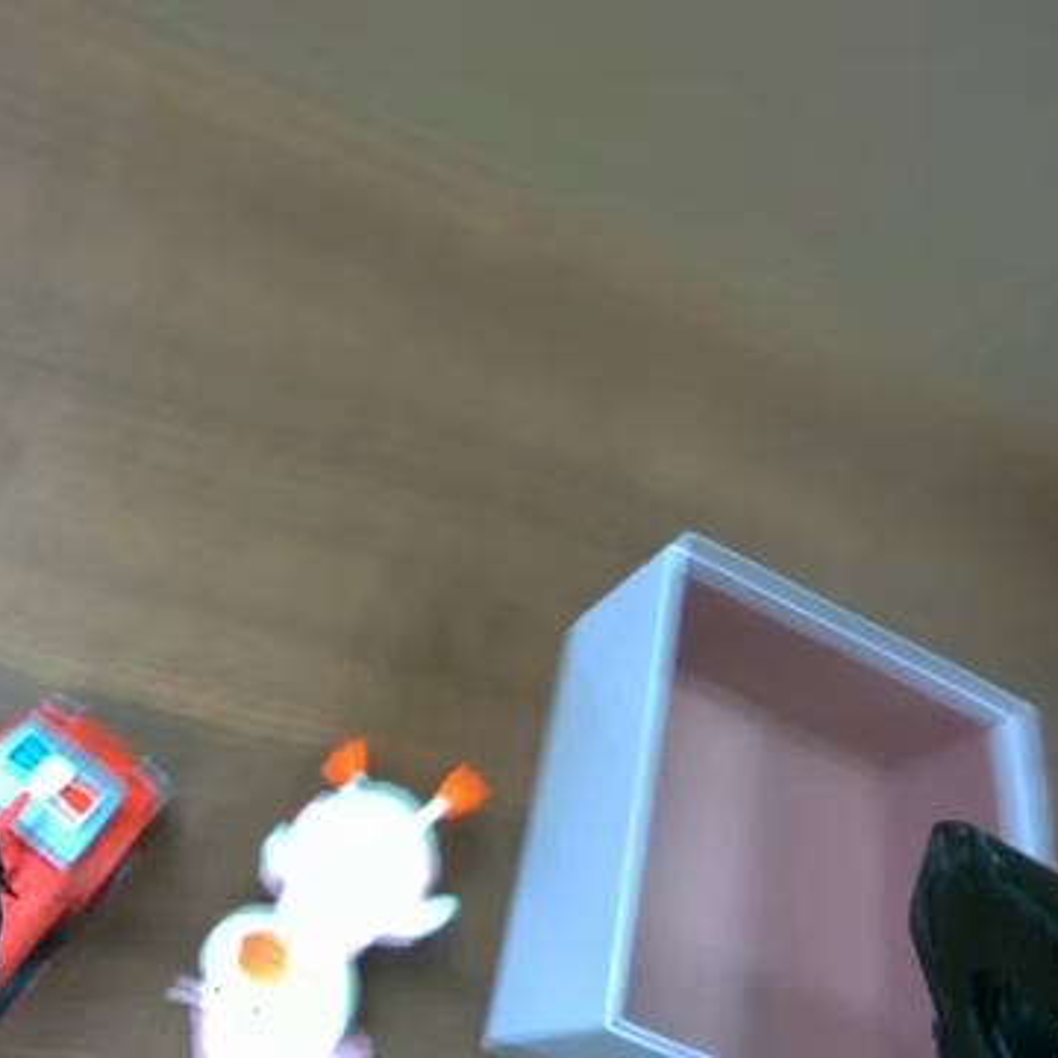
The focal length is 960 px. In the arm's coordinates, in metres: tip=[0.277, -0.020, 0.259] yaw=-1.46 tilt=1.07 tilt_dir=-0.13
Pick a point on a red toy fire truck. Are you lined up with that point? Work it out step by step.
Red toy fire truck: at (66, 792)
Spot straight below the gripper: (129, 1045)
Gap right in the image ~ -0.037 m
Gap up in the image ~ 0.058 m
Image right, in the arm's axes = (cos(yaw), sin(yaw)) = (cos(-1.46), sin(-1.46)) = (0.111, -0.994)
Image up, in the arm's axes = (-sin(yaw), cos(yaw)) = (0.994, 0.111)
Move = gap right * image right + gap up * image up = -0.037 * (0.111, -0.994) + 0.058 * (0.994, 0.111) = (0.054, 0.043) m
New position = tip + move = (0.277, -0.020) + (0.054, 0.043) = (0.331, 0.023) m
Length of the move = sqrt(0.054**2 + 0.043**2) = 0.069 m
Lined up (within 0.02 m)? 0.069 >= 0.02, so no
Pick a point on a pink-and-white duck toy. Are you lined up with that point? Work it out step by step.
Pink-and-white duck toy: at (348, 862)
Spot straight below the gripper: (129, 1045)
Gap right in the image ~ 0.056 m
Gap up in the image ~ 0.054 m
Image right, in the arm's axes = (cos(yaw), sin(yaw)) = (cos(-1.46), sin(-1.46)) = (0.111, -0.994)
Image up, in the arm's axes = (-sin(yaw), cos(yaw)) = (0.994, 0.111)
Move = gap right * image right + gap up * image up = 0.056 * (0.111, -0.994) + 0.054 * (0.994, 0.111) = (0.060, -0.050) m
New position = tip + move = (0.277, -0.020) + (0.060, -0.050) = (0.337, -0.070) m
Length of the move = sqrt(0.060**2 + (-0.050)**2) = 0.078 m
Lined up (within 0.02 m)? 0.078 >= 0.02, so no
